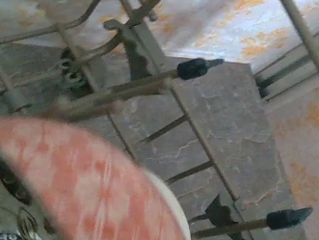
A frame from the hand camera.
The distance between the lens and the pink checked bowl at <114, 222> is 0.09 m.
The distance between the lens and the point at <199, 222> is 0.28 m.
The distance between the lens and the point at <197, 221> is 0.28 m.
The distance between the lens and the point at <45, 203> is 0.08 m.
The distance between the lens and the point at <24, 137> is 0.10 m.
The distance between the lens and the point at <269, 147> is 0.37 m.
